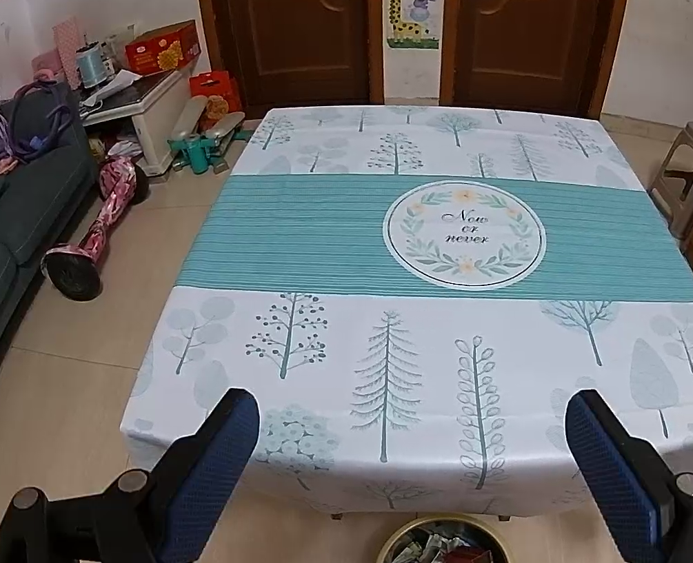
The estimated depth of the point at [551, 112] from the camera is 216.1 cm.
The camera sees the pink hoverboard at [96, 241] at a depth of 140.7 cm.
From where the picture was taken, the table at [409, 366] is about 39.2 cm away.
Going straight from the pink hoverboard at [96, 241] to the table at [409, 366] covers 145.3 cm.
Taking depth into account, the point at [274, 187] and the point at [85, 62] are 187.2 cm apart.
The distance from the camera to the point at [439, 517] is 64.6 cm.
The distance between the camera and the point at [494, 319] comes out to 41.5 cm.
